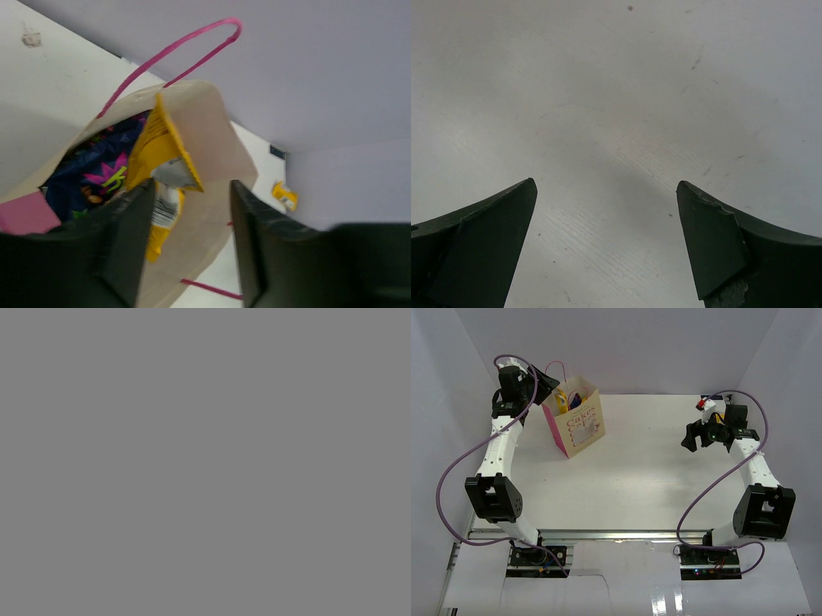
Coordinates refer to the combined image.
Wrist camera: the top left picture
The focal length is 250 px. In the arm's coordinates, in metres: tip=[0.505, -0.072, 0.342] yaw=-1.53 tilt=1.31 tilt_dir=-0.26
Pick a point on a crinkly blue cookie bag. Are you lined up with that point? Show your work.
Crinkly blue cookie bag: pixel (96, 174)
Going straight down, the gripper lands at: (60, 206)
Gap right in the image ≈ 0.029 m
Gap up in the image ≈ 0.040 m
Image right, in the arm's axes = (cos(yaw), sin(yaw)) = (cos(-1.53), sin(-1.53)) = (0.041, -0.999)
Image up, in the arm's axes = (-sin(yaw), cos(yaw)) = (0.999, 0.041)
Move = gap right × image right + gap up × image up = 0.029 × (0.041, -0.999) + 0.040 × (0.999, 0.041) = (0.041, -0.027) m
Goal = tip + move = (0.505, -0.072) + (0.041, -0.027) = (0.546, -0.099) m
Length of the move = √(0.041² + (-0.027)²) = 0.049 m
Lined up (within 0.02 m)? 0.049 ≥ 0.02, so no
